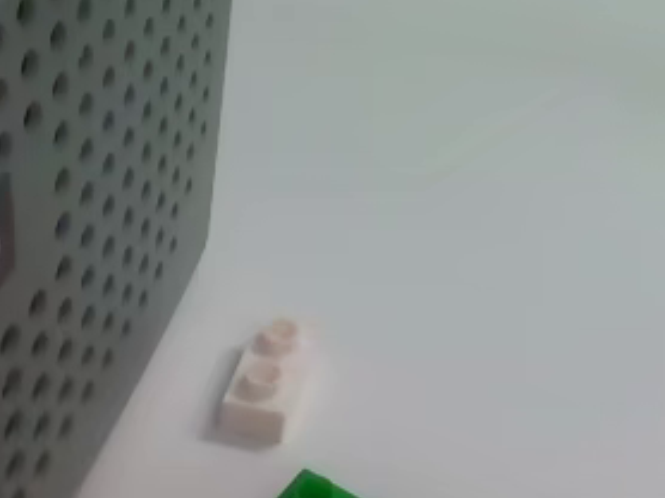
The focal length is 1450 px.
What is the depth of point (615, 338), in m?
0.39
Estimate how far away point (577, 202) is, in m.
0.44
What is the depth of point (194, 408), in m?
0.35
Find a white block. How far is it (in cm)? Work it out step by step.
Pixel: (264, 398)
Opposite edges: (247, 440), (293, 324)
Span in the image = √((293 − 247)² + (440 − 324)²) = 125 px
Physical span ≈ 3.1 cm
Distance from the camera = focal length × physical span / span in the image = 1450 × 3.1 / 125 = 36.0 cm
